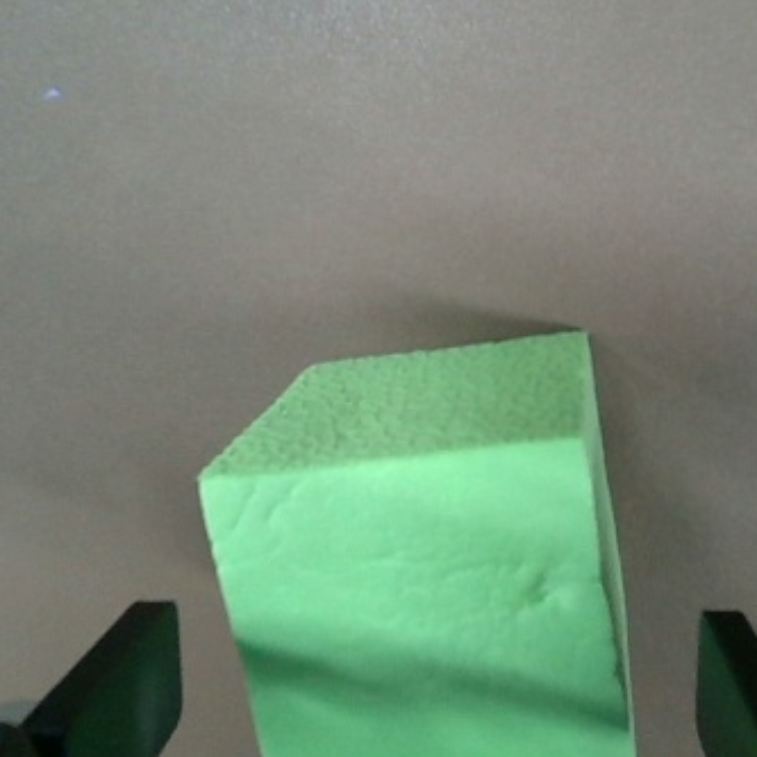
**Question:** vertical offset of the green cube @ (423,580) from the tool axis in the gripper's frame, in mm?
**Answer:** Up: 25 mm

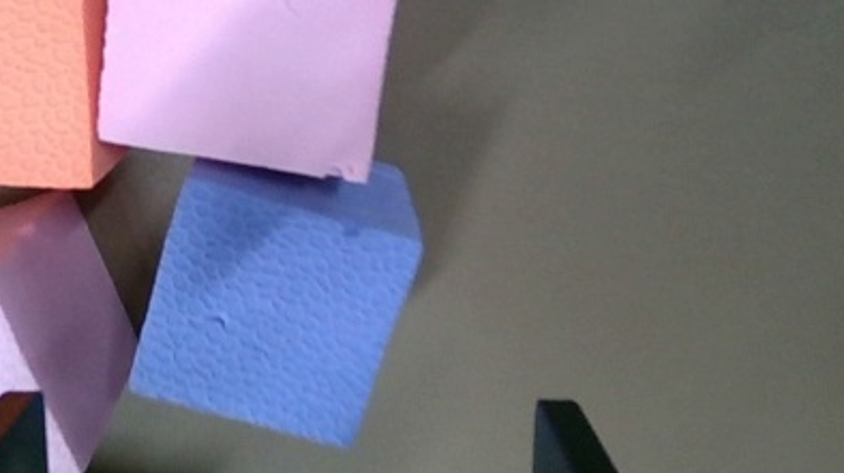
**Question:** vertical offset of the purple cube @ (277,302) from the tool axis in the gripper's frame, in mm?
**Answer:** Up: 17 mm

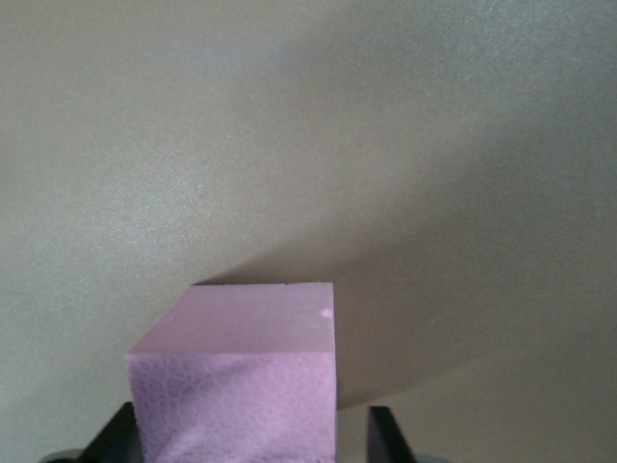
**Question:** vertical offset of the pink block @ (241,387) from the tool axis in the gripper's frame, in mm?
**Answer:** Up: 32 mm

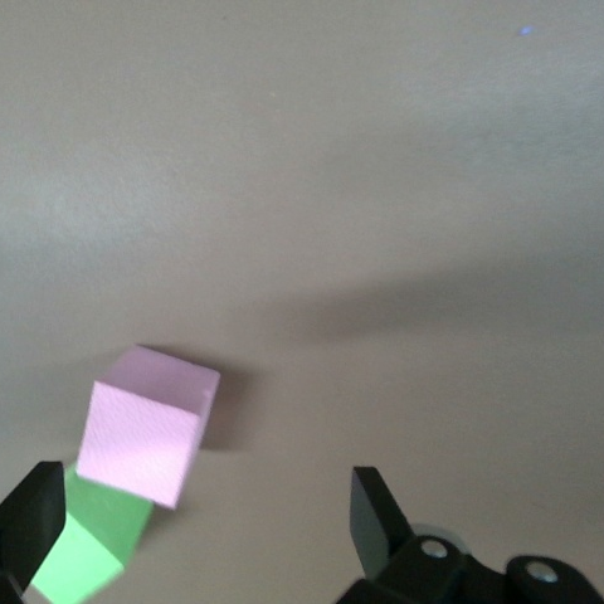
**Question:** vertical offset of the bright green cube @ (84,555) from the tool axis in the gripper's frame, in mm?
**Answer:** Down: 99 mm

